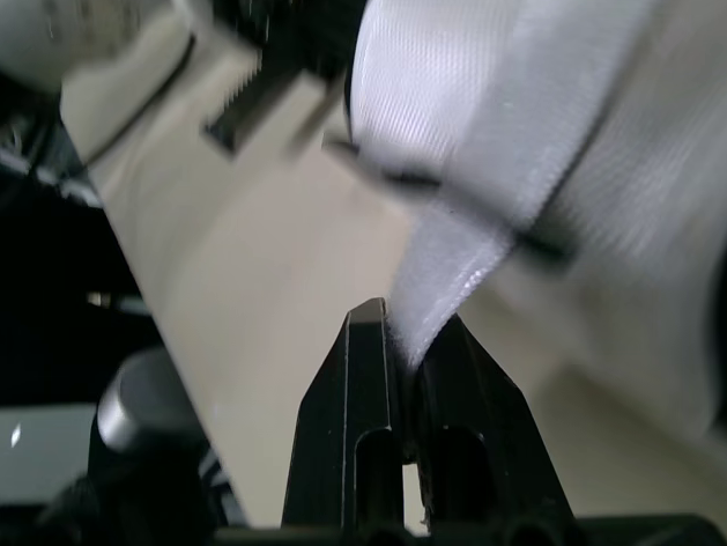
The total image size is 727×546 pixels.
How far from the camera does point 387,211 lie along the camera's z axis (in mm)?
156

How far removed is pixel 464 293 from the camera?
0.213 feet

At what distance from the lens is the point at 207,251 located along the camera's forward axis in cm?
20.2

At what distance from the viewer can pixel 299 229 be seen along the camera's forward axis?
175mm

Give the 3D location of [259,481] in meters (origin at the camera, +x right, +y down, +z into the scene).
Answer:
(-0.034, 0.068, 0.148)

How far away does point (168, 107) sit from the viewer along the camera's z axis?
26.5cm

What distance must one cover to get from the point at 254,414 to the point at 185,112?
0.18m

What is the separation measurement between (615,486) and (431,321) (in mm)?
62

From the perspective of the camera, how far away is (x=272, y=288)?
0.17 meters

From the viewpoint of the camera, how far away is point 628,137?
0.201 ft

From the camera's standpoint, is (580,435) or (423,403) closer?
(423,403)

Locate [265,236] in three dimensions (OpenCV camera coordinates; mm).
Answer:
(-40, -15, 185)

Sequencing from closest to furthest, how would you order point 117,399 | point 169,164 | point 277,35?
1. point 277,35
2. point 169,164
3. point 117,399

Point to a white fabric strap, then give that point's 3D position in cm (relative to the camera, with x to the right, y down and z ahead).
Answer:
[458,273], at (1.3, 0.0, 6.4)

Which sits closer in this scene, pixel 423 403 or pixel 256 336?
pixel 423 403

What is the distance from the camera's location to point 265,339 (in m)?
0.17

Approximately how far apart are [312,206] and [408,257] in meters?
0.11

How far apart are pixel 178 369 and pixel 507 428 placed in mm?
162
